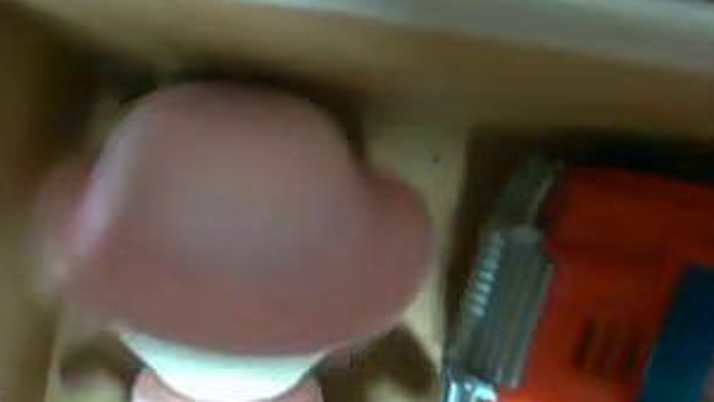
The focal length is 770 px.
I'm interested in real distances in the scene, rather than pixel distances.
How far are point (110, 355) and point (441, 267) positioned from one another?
0.072 metres

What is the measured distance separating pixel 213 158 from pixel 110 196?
0.054 ft

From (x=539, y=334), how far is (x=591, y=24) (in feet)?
0.217

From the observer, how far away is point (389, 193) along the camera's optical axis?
0.127 meters

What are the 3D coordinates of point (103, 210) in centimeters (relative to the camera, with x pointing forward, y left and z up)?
(11.2, 3.8, -0.1)

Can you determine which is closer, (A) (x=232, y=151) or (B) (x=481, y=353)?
(A) (x=232, y=151)

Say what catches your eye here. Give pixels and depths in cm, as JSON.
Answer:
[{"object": "pink round hat", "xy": [234, 236], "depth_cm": 11.3}]

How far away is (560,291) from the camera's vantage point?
0.126 metres

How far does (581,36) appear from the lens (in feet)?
0.239

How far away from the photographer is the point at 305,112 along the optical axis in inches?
4.83

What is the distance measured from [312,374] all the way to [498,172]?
0.060m

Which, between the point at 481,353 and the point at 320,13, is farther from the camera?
the point at 481,353

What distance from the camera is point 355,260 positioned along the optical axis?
118 mm

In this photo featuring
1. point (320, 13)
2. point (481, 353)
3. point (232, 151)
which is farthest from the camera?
point (481, 353)

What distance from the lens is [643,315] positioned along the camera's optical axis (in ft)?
0.399

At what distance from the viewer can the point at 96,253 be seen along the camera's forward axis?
11.1 cm

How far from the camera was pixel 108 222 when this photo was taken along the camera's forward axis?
0.367ft

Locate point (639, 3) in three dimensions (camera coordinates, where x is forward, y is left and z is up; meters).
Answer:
(0.070, -0.024, 0.017)
